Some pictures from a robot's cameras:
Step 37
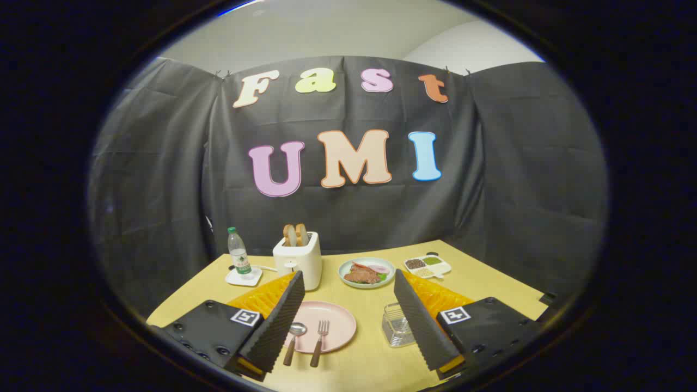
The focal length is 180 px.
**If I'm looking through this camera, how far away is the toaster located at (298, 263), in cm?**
47.4 centimeters

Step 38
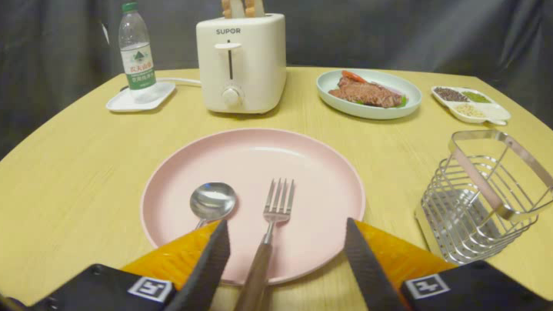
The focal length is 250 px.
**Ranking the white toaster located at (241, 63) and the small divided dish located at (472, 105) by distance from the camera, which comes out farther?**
the small divided dish

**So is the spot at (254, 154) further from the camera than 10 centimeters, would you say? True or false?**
true

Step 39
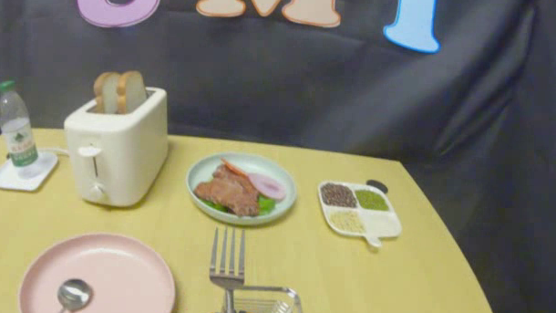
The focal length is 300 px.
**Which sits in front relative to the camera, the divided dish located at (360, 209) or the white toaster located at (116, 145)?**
the white toaster

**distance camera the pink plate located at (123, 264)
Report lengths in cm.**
34.3 centimeters

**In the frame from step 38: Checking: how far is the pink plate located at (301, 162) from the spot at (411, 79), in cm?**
49.8 centimeters

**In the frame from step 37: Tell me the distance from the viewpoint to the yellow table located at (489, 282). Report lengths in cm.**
40.3 centimeters

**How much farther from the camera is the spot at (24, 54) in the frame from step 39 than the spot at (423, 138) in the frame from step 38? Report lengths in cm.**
24.6 centimeters

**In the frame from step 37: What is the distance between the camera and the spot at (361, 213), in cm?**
87.5 centimeters

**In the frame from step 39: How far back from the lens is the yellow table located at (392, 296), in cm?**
39.1 centimeters

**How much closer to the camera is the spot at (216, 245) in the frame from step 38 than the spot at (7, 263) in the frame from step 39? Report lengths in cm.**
15.2 centimeters

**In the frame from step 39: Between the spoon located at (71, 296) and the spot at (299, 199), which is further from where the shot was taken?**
the spot at (299, 199)

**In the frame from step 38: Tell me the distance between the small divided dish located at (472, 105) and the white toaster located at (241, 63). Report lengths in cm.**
47.2 centimeters

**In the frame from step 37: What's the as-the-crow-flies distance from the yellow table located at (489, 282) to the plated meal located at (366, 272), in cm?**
45.2 centimeters

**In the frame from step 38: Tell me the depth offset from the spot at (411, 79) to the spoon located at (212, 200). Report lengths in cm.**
-34.2 centimeters

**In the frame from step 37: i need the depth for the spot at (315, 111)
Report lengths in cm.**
79.3 centimeters

